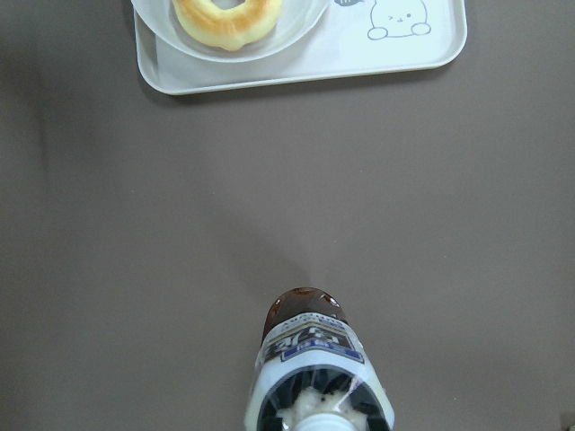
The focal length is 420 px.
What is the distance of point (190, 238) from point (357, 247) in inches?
6.19

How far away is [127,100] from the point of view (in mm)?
399

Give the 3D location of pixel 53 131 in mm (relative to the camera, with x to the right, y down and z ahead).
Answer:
(-227, -80, 400)

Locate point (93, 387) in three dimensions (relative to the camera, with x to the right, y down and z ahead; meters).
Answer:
(-0.183, 0.163, 0.389)

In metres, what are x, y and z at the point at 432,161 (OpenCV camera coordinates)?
(0.135, -0.050, 0.389)

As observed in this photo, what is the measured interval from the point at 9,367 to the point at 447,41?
518mm

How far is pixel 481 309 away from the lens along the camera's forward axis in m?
0.383

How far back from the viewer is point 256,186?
39.3 centimetres

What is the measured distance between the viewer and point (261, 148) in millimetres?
394

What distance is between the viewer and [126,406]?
388 mm

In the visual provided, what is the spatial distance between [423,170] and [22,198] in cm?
38.2

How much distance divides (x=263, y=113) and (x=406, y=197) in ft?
0.513

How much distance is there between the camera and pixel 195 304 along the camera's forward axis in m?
0.390

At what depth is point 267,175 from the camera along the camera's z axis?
39.3 cm

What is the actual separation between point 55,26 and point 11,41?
0.046 meters

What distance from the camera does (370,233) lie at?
1.274 feet

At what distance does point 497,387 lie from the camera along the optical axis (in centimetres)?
37.9

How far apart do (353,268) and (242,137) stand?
0.532 ft
